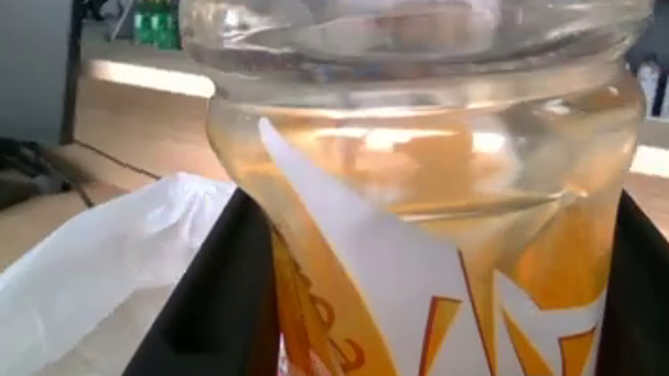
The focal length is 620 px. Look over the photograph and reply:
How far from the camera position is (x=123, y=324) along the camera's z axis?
0.461 metres

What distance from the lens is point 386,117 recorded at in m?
0.077

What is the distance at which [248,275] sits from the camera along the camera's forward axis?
0.309ft

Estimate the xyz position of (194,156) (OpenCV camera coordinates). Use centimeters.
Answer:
(-15.4, -3.4, 69.4)

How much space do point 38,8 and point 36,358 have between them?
33.9 centimetres

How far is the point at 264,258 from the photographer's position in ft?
0.318

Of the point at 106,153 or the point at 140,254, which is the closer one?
the point at 140,254

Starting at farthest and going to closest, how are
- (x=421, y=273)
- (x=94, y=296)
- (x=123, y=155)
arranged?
1. (x=123, y=155)
2. (x=94, y=296)
3. (x=421, y=273)

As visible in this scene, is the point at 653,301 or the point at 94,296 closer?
the point at 653,301

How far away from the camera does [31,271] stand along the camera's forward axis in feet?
1.258

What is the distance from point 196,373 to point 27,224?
2.183 ft

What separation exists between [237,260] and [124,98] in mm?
661

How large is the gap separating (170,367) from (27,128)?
22.88 inches

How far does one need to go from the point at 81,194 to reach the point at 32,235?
0.119m

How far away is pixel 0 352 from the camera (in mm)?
369

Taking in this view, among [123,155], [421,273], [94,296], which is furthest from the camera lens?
[123,155]

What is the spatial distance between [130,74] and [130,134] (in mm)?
163

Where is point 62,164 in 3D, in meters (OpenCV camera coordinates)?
(-0.334, -0.028, 0.784)

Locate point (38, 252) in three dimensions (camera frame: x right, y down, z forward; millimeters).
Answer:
(-178, 39, 384)

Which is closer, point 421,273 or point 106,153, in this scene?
point 421,273

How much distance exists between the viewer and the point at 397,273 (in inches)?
3.20

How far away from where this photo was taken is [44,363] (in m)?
0.405

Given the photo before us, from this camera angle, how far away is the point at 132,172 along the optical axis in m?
0.737
